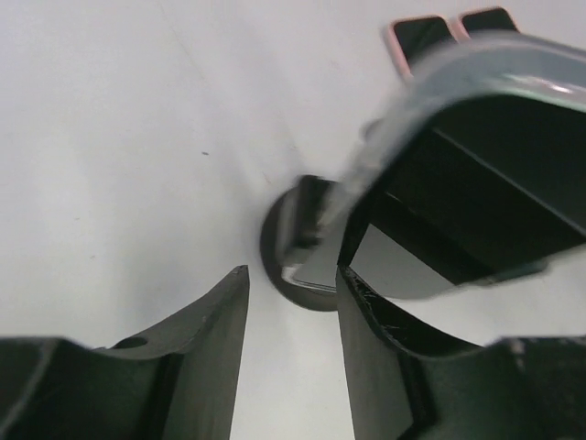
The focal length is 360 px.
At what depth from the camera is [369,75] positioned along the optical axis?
14.62 inches

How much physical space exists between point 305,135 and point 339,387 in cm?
22.6

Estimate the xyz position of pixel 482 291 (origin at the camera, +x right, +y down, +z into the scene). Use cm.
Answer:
(17.5, 6.4, 33.4)

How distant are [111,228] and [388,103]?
28.8 cm

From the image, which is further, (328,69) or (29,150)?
(328,69)

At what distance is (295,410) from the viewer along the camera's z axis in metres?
0.28

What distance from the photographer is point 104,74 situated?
32.2 cm

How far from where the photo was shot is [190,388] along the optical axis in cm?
6.9

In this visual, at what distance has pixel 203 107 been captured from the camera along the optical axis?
0.33 meters

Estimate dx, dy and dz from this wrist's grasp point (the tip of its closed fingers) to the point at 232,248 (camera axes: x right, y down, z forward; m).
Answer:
(-0.052, 0.004, 0.154)

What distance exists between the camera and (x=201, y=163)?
317 mm

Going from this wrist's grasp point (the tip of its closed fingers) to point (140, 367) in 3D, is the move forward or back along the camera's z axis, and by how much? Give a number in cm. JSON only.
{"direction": "back", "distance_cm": 10.2}

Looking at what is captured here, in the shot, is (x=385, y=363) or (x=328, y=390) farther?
(x=328, y=390)

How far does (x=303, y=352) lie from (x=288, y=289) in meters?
0.05

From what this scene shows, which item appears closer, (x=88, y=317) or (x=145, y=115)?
(x=88, y=317)

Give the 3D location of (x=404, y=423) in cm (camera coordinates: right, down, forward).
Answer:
(1.9, 3.4, 6.1)

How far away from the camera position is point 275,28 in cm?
36.6

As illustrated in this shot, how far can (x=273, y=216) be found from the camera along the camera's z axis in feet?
1.02

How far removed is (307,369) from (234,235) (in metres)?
0.13

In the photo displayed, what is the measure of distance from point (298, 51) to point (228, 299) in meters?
0.33

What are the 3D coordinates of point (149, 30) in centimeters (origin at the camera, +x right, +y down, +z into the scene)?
(-14.1, -18.5, 34.1)

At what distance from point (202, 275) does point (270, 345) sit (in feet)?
0.26

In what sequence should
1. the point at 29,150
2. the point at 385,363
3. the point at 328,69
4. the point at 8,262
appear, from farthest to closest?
1. the point at 328,69
2. the point at 29,150
3. the point at 8,262
4. the point at 385,363

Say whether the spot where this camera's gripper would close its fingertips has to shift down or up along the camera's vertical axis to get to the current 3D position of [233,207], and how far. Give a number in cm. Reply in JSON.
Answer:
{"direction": "up", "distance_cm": 3.1}

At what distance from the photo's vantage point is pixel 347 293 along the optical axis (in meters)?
0.11

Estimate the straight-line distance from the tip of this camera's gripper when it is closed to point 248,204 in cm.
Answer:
17.4

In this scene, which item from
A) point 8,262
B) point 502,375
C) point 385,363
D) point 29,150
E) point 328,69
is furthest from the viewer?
point 328,69
